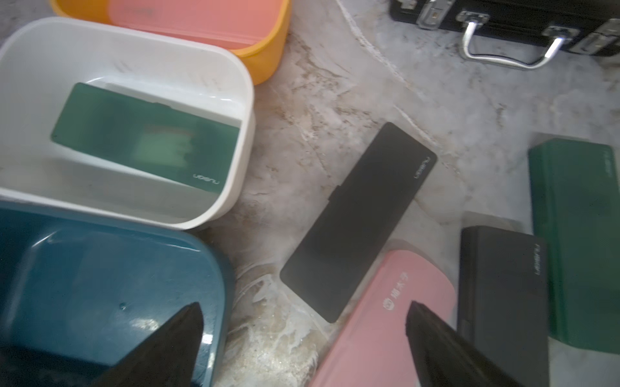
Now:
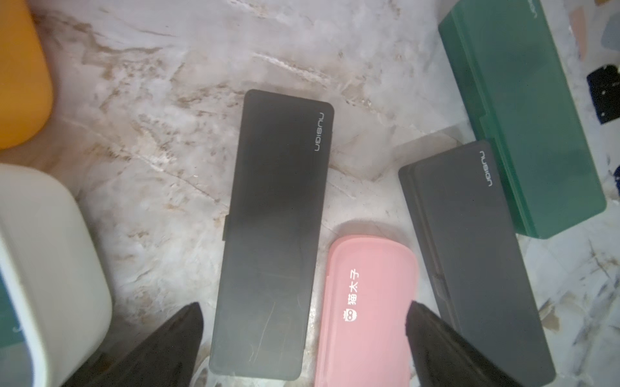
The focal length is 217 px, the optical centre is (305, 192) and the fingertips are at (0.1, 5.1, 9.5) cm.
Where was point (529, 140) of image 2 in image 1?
[582, 260]
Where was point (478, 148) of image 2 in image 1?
[534, 241]
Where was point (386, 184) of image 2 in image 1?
[449, 232]
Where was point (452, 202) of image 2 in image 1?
[501, 268]
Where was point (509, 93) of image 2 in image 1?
[574, 217]
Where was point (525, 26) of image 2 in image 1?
[599, 180]
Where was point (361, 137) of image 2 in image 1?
[443, 190]
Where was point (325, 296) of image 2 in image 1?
[373, 281]
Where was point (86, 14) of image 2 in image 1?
[311, 43]
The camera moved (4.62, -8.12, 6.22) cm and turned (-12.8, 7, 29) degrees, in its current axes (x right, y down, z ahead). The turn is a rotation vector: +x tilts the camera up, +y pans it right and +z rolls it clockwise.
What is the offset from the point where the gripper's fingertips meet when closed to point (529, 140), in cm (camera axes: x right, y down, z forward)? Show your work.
Same point in image 1: (582, 260)
Lens distortion: small, but non-square pixels can throw off triangulation
Estimated depth ≈ 17.8 cm
Right of the camera ≈ 18.4 cm
Down from the camera ≈ -4.0 cm
Offset = (right, down, depth) - fingertips = (18.4, -4.0, 17.8) - (0.1, 5.1, 9.5) = (18.3, -9.1, 8.3) cm
If I closed now, would that point be between the fingertips? no
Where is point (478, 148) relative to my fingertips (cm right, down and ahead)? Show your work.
Same point in image 1: (534, 241)
Lens distortion: small, but non-square pixels can throw off triangulation
Estimated depth ≈ 17.3 cm
Right of the camera ≈ 13.8 cm
Down from the camera ≈ -3.2 cm
Offset = (right, down, depth) - fingertips = (13.8, -3.2, 17.3) - (0.1, 5.1, 9.5) = (13.7, -8.3, 7.8) cm
If I closed now, would that point be between the fingertips? no
